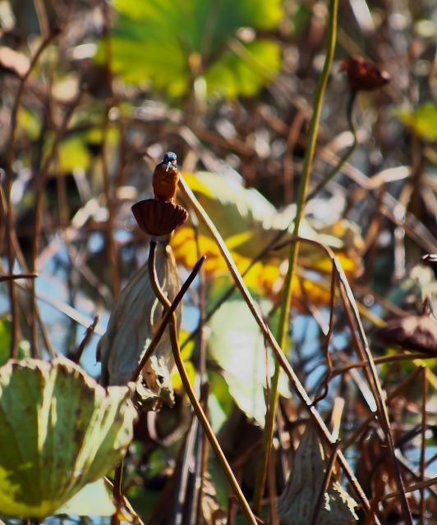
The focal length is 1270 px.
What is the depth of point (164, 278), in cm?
257.4
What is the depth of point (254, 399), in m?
3.168
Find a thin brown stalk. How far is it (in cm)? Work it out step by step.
Position in the image: (270, 339)
Opposite edges: (181, 176), (376, 521)
Span in pixels = √((376 - 181)² + (521 - 176)²) = 396 px
Real span ≈ 79.0 cm
Distance = focal length × real span / span in pixels = 1270 × 79.0 / 396 = 253.4 cm
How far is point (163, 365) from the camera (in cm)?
252.8
